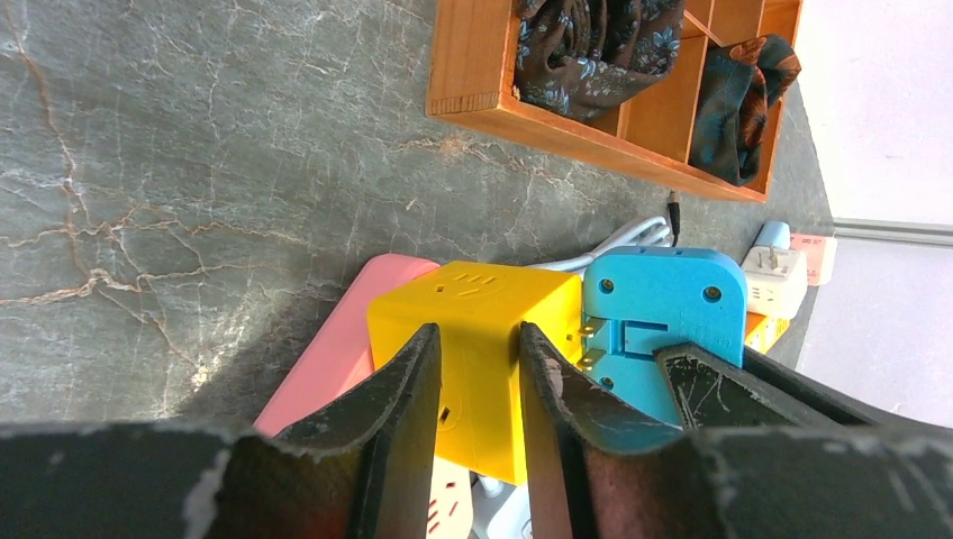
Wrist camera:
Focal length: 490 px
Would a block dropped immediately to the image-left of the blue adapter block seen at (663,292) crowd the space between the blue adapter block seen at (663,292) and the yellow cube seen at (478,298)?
yes
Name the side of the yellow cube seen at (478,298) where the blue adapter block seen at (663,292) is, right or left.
right
